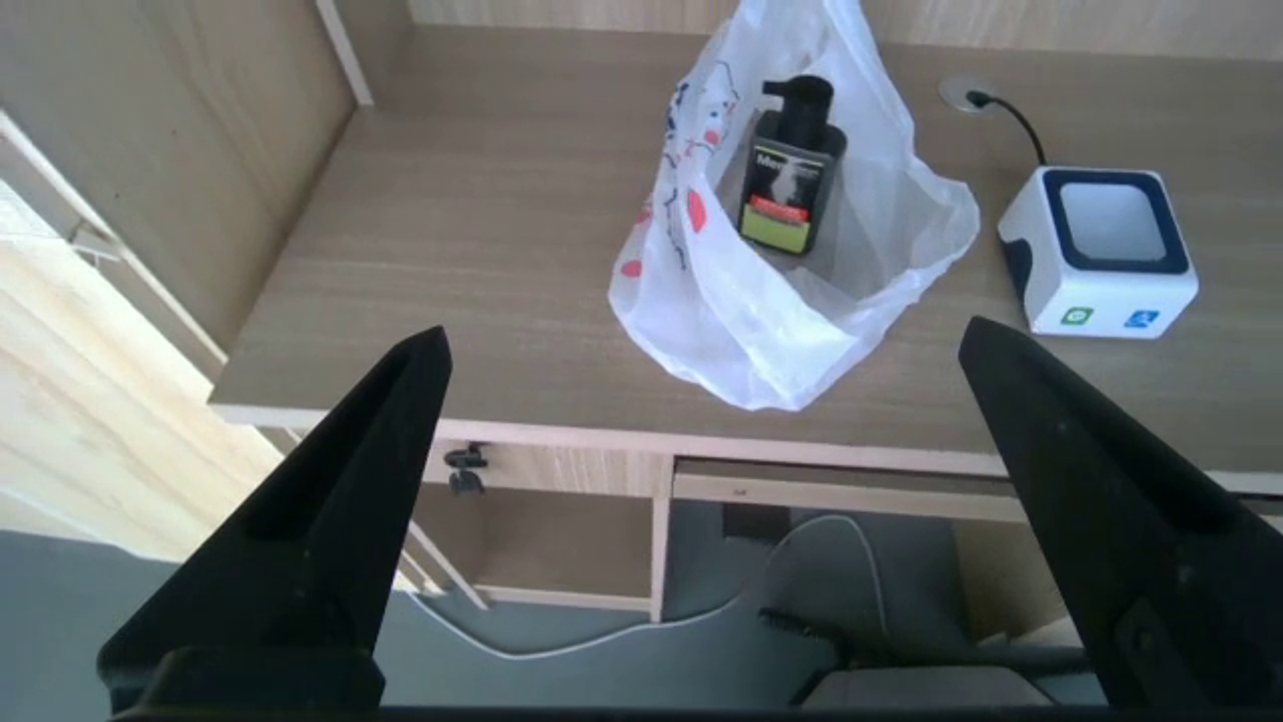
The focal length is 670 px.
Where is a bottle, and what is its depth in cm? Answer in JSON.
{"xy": [798, 143], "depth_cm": 43.8}
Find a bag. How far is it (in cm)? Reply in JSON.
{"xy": [758, 323], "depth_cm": 39.2}
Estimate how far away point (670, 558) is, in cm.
109.7
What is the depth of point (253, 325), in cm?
47.7
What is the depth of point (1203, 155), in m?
0.594
